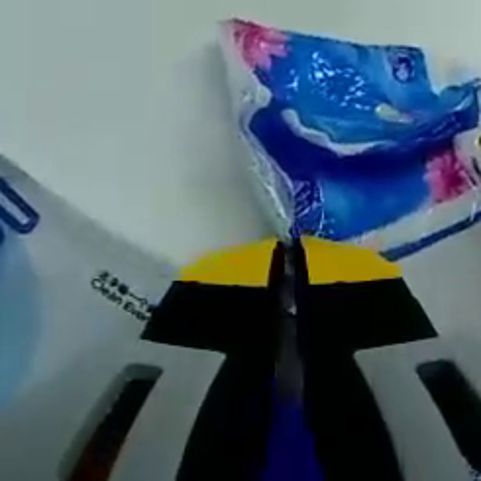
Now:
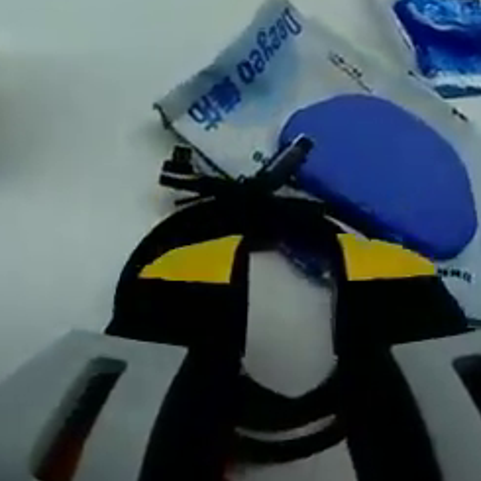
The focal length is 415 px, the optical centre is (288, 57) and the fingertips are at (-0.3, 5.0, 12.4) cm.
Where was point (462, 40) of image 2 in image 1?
[384, 160]
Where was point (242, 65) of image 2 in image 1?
out of view
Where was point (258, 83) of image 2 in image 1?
out of view
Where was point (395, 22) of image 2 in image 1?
[255, 149]
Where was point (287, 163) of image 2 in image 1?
out of view
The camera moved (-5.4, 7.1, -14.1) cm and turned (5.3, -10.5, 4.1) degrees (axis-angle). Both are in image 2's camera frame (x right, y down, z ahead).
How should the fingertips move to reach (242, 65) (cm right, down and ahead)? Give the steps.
Match in image 1: out of view, so can't triangulate
Estimated depth ≈ 20.1 cm
Right of the camera = (x - centre x) × depth / focal length = (242 - 288) × 20.1 / 415 = -2.2 cm
Down from the camera = (y - centre y) × depth / focal length = (65 - 57) × 20.1 / 415 = 0.4 cm
Offset = (right, down, depth) - fingertips = (-2.2, 0.4, 20.1) - (-0.3, 5.0, 12.4) = (-1.9, -4.6, 7.7) cm
Between the fingers? no
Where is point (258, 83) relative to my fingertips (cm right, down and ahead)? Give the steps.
Match in image 1: out of view, so can't triangulate
Estimated depth ≈ 20.7 cm
Right of the camera = (x - centre x) × depth / focal length = (258 - 288) × 20.7 / 415 = -1.5 cm
Down from the camera = (y - centre y) × depth / focal length = (83 - 57) × 20.7 / 415 = 1.3 cm
Offset = (right, down, depth) - fingertips = (-1.5, 1.3, 20.7) - (-0.3, 5.0, 12.4) = (-1.2, -3.7, 8.3) cm
Between the fingers? no
